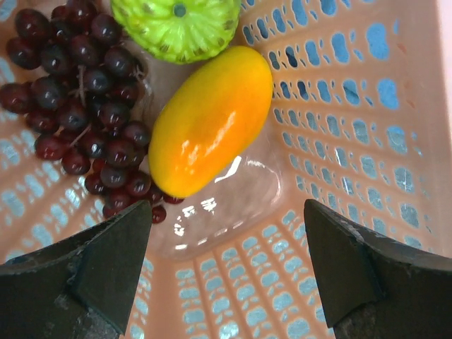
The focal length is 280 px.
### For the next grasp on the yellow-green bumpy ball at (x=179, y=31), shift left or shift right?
Left

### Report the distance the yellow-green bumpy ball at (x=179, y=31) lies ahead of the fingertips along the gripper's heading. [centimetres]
7.8 centimetres

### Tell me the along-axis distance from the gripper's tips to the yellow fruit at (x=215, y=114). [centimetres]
5.9 centimetres

